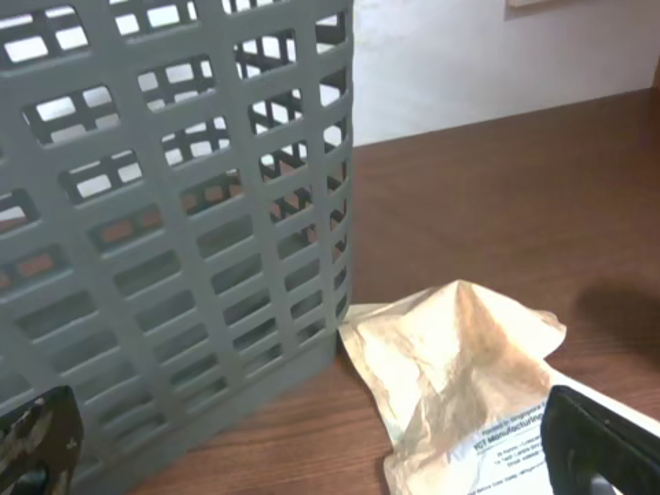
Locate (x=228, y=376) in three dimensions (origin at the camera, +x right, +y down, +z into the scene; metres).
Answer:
(-0.058, 0.073, 0.253)

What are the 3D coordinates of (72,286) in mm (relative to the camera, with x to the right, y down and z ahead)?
(-97, 15, 164)

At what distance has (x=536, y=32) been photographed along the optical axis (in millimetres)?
575

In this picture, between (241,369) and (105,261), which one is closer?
(105,261)

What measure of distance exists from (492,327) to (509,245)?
18.2cm

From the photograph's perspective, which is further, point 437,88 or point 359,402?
point 437,88

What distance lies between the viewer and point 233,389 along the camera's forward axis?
0.863ft

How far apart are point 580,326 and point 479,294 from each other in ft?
0.35

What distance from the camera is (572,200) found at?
443mm

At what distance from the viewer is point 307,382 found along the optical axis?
1.004 feet

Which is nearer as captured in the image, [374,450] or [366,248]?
[374,450]

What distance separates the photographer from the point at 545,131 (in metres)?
0.58

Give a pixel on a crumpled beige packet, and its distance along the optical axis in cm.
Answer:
[457,371], 25.2 cm

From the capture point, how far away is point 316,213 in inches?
8.84

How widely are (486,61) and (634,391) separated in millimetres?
455

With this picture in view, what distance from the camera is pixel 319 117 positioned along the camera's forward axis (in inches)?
7.53

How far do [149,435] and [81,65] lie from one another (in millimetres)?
197

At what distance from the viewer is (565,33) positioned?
582 mm
